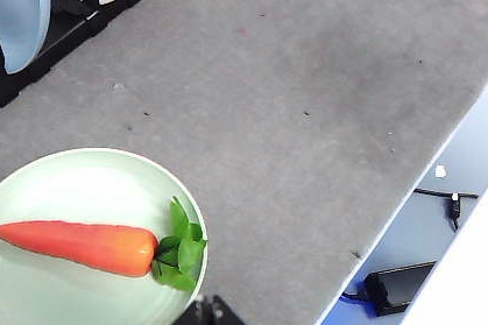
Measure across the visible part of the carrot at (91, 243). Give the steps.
True size ≈ 13.7 cm
Endpoints: (0, 225), (154, 256)
Size in pixels = √((154 − 0)² + (256 − 225)²) = 157 px
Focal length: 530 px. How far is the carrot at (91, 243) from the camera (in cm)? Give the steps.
Depth = focal length × true size ÷ size in pixels = 530 × 13.7 ÷ 157 = 46.2 cm
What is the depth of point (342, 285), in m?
0.456
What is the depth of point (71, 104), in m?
0.545
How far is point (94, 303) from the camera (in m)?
0.439
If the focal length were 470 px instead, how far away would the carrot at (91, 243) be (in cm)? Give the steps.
Depth = focal length × true size ÷ size in pixels = 470 × 13.7 ÷ 157 = 41.0 cm
